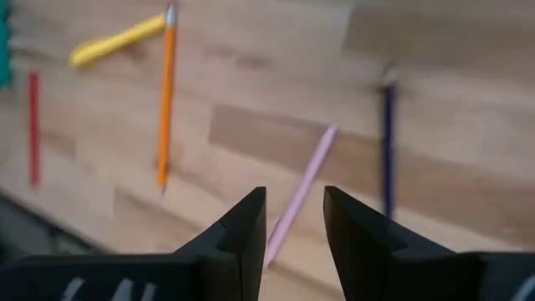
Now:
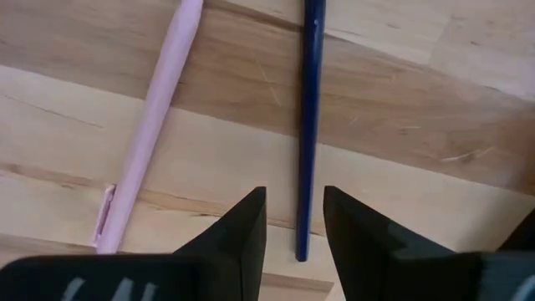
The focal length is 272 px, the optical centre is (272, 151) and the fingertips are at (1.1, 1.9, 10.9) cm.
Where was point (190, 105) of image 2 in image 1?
[323, 179]
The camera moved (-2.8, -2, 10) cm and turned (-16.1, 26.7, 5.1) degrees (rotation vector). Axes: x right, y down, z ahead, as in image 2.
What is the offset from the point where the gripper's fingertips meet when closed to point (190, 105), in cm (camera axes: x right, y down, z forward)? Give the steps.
In image 1: (323, 179)
Lens distortion: small
With the camera's turn undone = (323, 179) rotated by (16.1, -26.7, -5.1) degrees = (192, 101)
Parallax in y = 101 - 105 = -4 px, too small to triangulate
Depth ~ 11.5 cm
Right of the camera = (x - centre x) * depth / focal length = (190 - 272) * 11.5 / 272 = -3.5 cm
Down from the camera = (y - centre y) * depth / focal length = (105 - 151) * 11.5 / 272 = -1.9 cm
From the fingertips = (right, down, depth) - fingertips = (-3.5, -1.9, 11.5) - (1.1, 1.9, 10.9) = (-4.6, -3.8, 0.6) cm
Between the fingers? no
